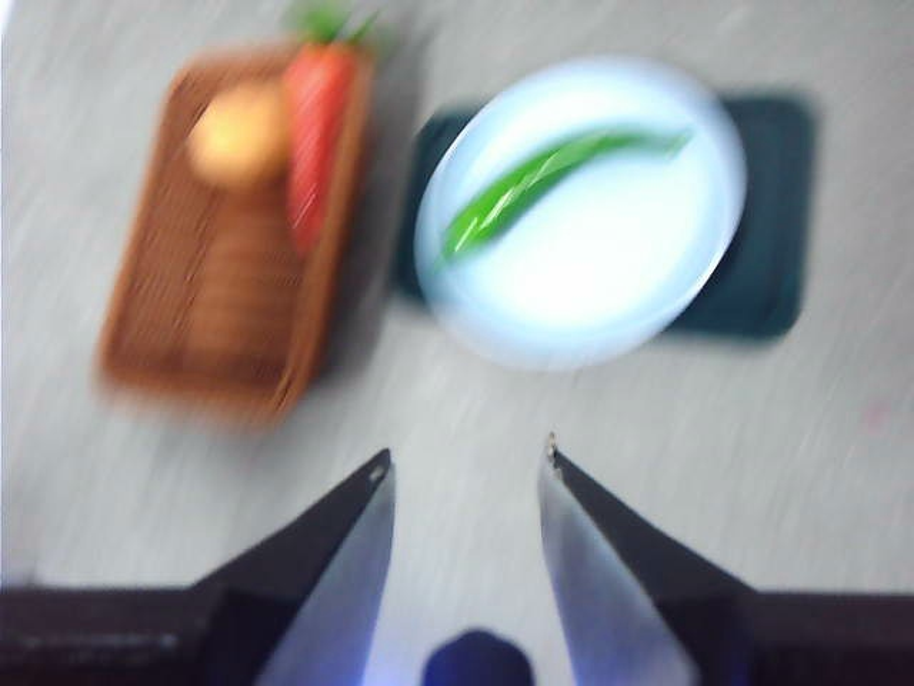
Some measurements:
Measured at the fingertips, my distance to the dark tray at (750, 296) is 30.4 cm.
Distance from the claw tips to the pepper at (496, 207) is estimated at 31.9 cm.
